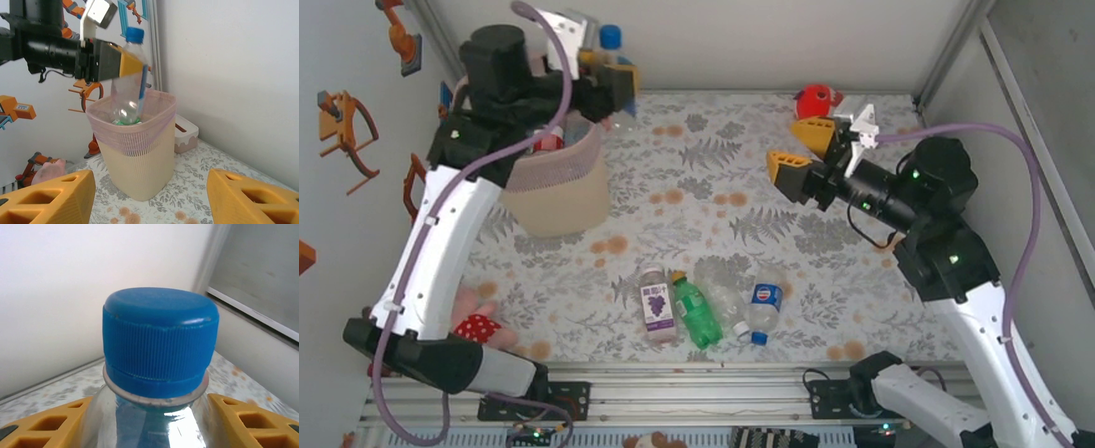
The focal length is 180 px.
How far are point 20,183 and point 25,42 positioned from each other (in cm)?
68.0

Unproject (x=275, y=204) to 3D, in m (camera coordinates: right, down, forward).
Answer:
(0.042, 0.031, 0.060)

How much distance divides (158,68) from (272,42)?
0.520m

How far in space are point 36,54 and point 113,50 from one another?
14.0 cm

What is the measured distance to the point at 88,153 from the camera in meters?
0.894

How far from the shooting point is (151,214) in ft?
1.818

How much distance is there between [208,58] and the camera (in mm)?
750

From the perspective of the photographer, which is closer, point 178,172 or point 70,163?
point 178,172

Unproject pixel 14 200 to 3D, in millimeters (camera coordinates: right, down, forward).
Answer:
(-47, 31, 63)

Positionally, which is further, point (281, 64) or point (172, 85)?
point (172, 85)

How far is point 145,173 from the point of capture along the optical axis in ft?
1.772

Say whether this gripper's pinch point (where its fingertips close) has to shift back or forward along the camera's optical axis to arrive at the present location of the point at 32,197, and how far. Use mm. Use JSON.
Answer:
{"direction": "back", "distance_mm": 25}

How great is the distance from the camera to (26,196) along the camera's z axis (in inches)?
2.61

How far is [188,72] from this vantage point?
0.870 meters

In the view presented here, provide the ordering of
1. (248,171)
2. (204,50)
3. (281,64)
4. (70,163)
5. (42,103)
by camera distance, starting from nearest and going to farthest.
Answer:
(281,64), (248,171), (42,103), (204,50), (70,163)

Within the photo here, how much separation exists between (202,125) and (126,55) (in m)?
0.708

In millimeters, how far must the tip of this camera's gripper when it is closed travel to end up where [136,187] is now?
518

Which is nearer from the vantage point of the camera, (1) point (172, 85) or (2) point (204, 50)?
(2) point (204, 50)

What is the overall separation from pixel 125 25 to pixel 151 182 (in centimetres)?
65.4

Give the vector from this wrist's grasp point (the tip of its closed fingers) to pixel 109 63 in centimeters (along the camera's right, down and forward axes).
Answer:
(-6.1, -10.6, 18.1)

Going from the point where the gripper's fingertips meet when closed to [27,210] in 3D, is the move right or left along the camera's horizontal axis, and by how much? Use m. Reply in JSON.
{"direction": "left", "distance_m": 0.040}

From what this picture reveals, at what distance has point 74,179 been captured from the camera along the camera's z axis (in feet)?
0.261

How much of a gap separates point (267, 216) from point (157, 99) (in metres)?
0.604

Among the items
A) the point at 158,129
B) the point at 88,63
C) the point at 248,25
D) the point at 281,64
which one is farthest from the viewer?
the point at 248,25

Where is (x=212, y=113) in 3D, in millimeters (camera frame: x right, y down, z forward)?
(279, 7, 823)

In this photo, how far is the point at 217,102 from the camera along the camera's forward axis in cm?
77.8

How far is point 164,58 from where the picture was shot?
0.971 metres
